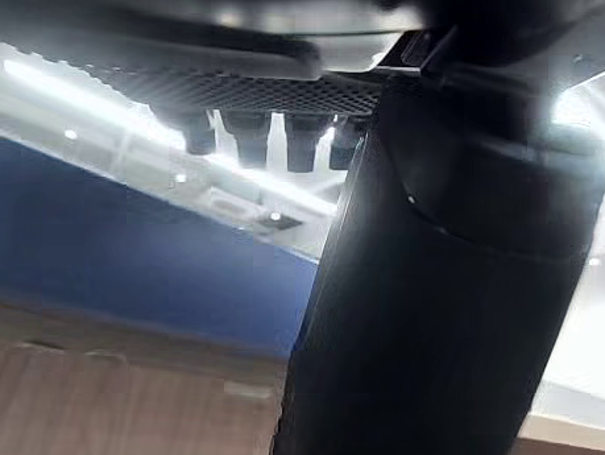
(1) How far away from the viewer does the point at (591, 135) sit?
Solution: ~44 mm.
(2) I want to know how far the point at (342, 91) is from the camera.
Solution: ~82 mm.
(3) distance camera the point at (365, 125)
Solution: ~114 mm.
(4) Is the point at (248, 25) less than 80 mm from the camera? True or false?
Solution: True.
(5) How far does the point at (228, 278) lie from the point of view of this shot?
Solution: ~117 mm.
